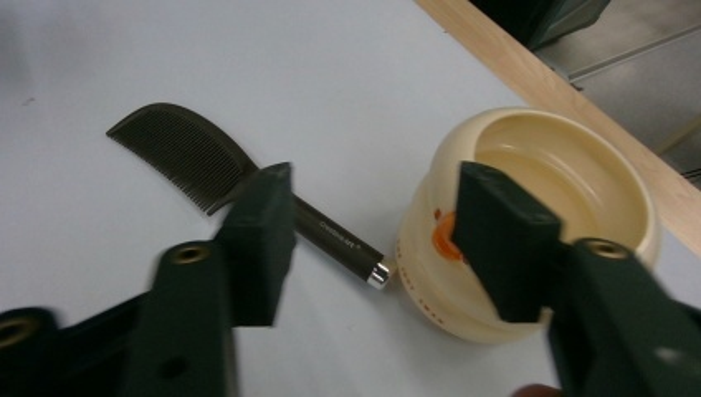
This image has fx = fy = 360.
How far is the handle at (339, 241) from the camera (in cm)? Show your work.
Real size ≈ 1.7 cm
Edge pixels: (331, 254), (347, 231)
Apparent size = √((347 - 331)² + (254 - 231)²) = 28 px
Depth = focal length × real size / apparent size = 360 × 1.7 / 28 = 21.9 cm
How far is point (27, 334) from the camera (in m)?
0.056
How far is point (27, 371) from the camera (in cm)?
5.2
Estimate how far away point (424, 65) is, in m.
0.341
